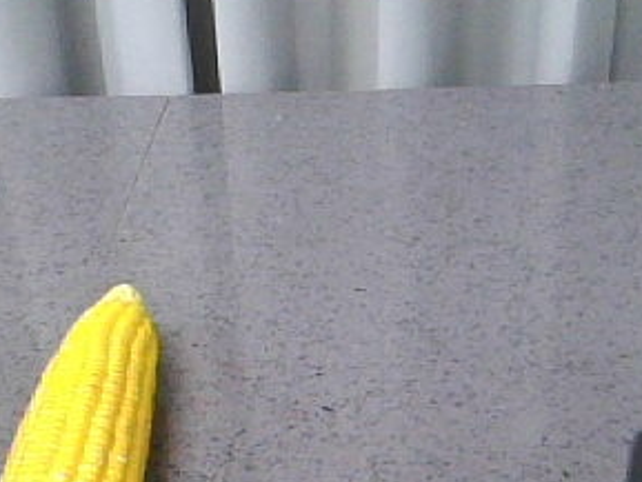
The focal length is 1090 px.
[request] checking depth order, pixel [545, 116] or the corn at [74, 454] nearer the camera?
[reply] corn at [74, 454]
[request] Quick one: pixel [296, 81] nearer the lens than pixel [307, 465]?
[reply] no
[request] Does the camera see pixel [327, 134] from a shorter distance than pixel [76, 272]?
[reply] no
